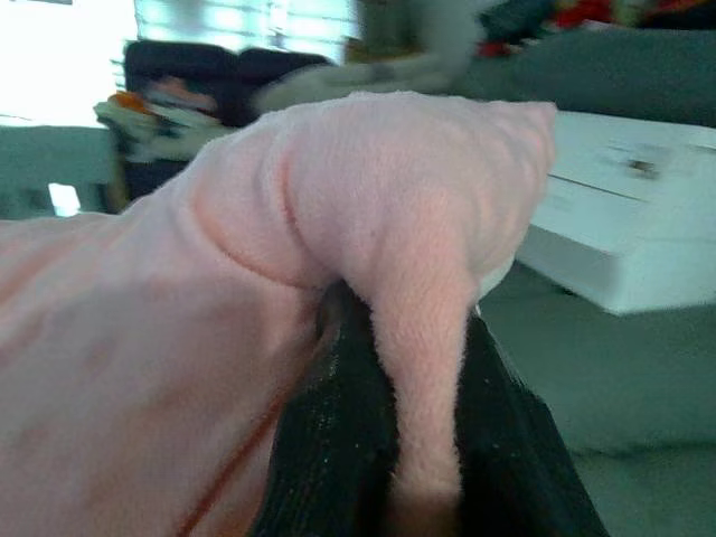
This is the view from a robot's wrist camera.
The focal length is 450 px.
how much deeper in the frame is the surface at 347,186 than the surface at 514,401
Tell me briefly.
2.1 cm farther.
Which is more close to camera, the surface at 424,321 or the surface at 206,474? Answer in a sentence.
The surface at 424,321 is closer.
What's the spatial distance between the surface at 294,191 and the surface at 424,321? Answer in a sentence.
I'd say 4.4 cm.
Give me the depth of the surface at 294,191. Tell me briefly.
Roughly 9.4 cm.
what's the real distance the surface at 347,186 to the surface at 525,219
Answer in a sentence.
It's about 5.7 cm.
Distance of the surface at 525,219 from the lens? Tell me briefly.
Maybe 11.6 cm.
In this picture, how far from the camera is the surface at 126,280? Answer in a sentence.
The surface at 126,280 sits about 11.4 cm away.
